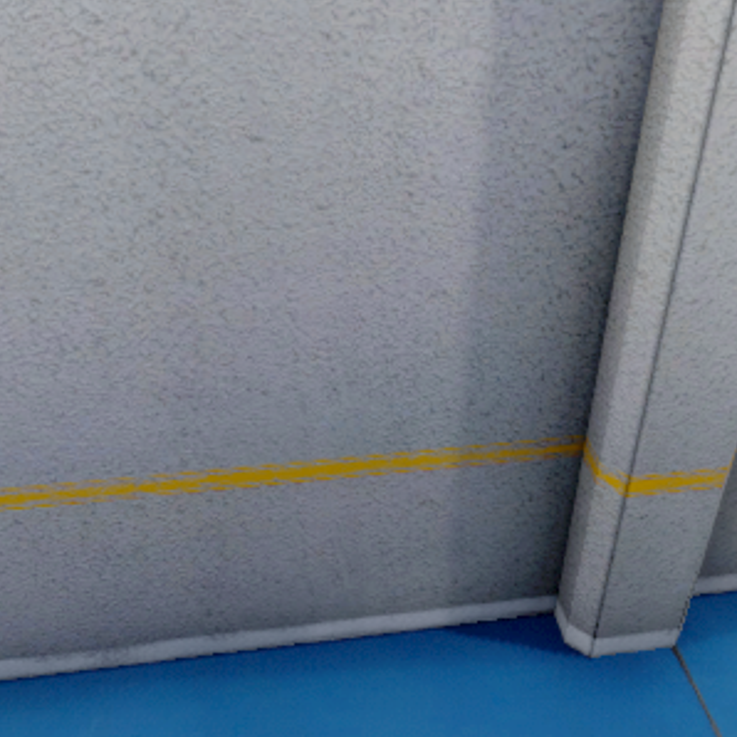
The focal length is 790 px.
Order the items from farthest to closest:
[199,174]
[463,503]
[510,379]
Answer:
1. [463,503]
2. [510,379]
3. [199,174]

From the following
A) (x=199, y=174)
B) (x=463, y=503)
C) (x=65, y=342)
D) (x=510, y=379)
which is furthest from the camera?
(x=463, y=503)

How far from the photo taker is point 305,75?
86.7 inches

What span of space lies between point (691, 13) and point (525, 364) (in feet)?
4.53

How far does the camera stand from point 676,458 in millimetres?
3070

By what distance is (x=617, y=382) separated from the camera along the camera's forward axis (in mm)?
2903

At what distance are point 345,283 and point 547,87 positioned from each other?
92cm

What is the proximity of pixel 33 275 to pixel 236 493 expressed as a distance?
46.2 inches

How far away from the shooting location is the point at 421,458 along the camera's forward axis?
323 centimetres

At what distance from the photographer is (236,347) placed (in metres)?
2.78

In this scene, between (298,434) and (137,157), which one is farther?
(298,434)

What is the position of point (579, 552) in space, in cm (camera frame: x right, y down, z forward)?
(89, 74, 350)

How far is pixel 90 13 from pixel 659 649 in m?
3.50

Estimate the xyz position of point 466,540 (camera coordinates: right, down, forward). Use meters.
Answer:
(0.42, 0.70, 3.57)

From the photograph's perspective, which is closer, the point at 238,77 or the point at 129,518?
the point at 238,77

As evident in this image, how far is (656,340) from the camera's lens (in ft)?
8.88

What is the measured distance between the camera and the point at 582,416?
3.20 m

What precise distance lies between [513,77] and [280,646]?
2.72 m

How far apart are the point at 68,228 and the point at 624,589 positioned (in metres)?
2.64

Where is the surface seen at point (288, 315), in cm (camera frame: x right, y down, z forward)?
(-27, -20, 273)

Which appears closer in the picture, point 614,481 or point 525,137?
point 525,137

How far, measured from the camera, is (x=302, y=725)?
357 centimetres

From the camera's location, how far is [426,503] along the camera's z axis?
3391 millimetres
